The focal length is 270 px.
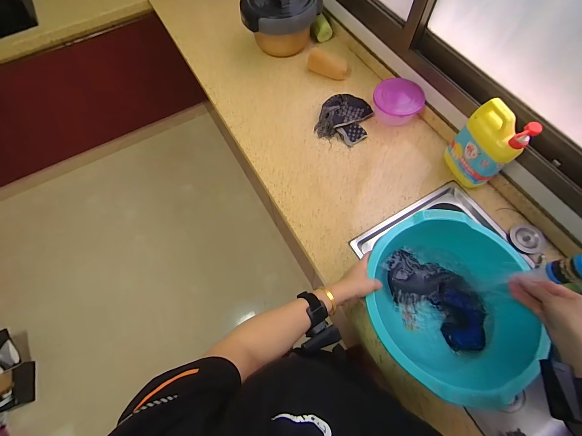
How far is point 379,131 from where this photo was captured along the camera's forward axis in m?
0.906

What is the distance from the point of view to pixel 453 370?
594 mm

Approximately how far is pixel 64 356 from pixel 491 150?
2.106 m

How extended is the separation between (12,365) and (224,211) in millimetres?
1267

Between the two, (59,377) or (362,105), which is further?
(59,377)

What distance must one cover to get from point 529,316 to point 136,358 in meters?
1.755

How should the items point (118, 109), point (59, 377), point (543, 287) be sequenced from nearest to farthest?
point (543, 287) → point (59, 377) → point (118, 109)

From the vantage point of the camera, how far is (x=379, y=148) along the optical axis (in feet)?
2.890

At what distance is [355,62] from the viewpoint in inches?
41.77

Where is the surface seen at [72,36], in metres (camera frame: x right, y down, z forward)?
(-1.029, -0.854, 1.272)

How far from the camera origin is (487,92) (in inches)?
29.05

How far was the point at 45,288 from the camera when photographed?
5.173 ft

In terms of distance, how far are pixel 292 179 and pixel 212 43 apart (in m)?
0.785

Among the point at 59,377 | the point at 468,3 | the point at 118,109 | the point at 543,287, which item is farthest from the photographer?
the point at 118,109

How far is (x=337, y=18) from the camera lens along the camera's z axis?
1.046 meters

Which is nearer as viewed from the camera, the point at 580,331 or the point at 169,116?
the point at 580,331

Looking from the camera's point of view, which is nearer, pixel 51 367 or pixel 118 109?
pixel 51 367

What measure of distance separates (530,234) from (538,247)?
0.125 ft

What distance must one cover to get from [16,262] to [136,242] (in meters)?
0.653

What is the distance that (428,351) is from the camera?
0.613 m

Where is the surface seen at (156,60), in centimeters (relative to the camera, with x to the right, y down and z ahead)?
(-83.0, -96.9, 166.1)

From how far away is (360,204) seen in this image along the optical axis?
797mm

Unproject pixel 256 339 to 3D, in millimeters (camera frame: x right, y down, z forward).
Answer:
(-52, 182, 404)
